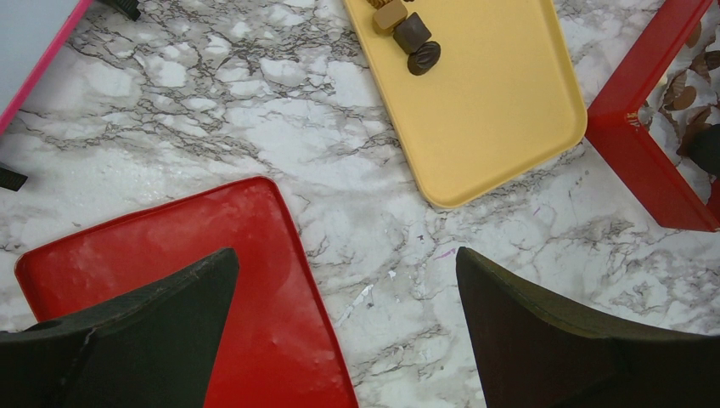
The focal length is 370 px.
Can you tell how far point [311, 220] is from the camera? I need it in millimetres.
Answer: Around 338 mm.
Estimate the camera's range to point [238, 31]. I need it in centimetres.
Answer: 31 cm.
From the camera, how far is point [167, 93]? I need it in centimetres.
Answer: 30 cm or so.
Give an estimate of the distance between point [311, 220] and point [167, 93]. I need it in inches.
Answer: roughly 6 in
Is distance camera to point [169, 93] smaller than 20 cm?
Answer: nope
